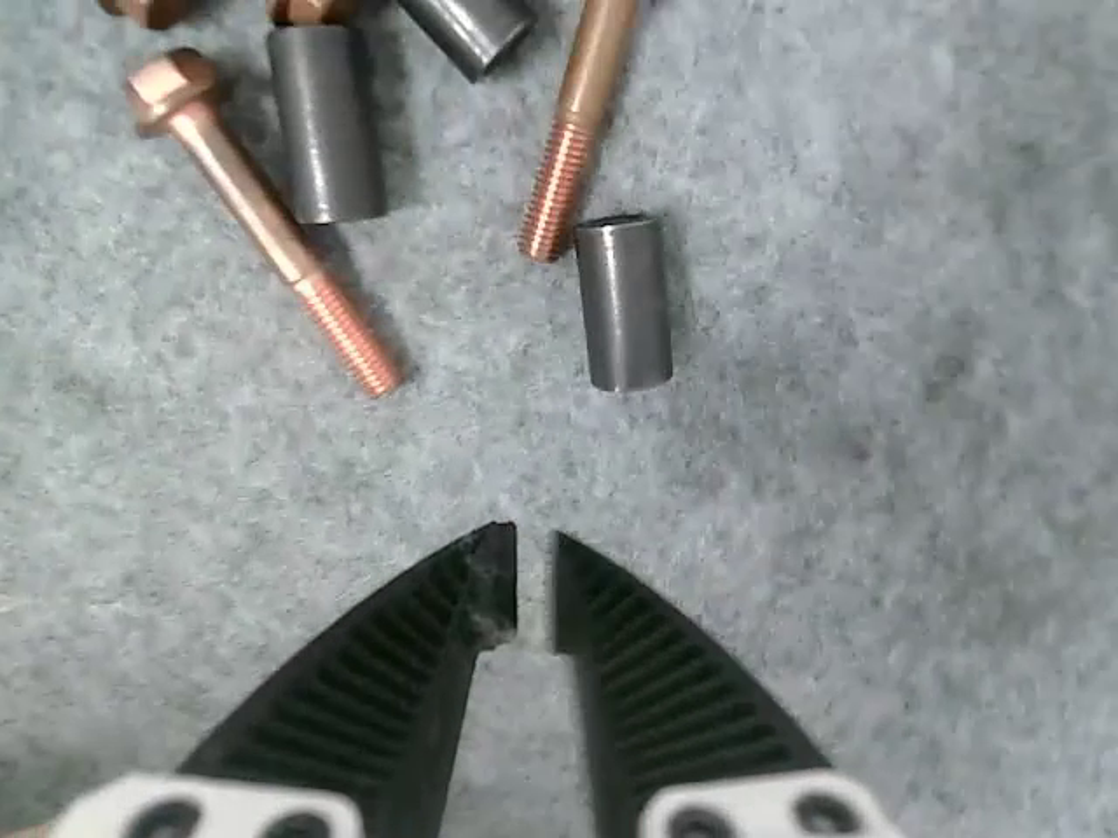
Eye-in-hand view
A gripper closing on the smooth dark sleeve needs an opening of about 0.7 in.
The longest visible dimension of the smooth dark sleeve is 1.4 in.
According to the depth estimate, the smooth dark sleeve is 6.2 in from the camera.
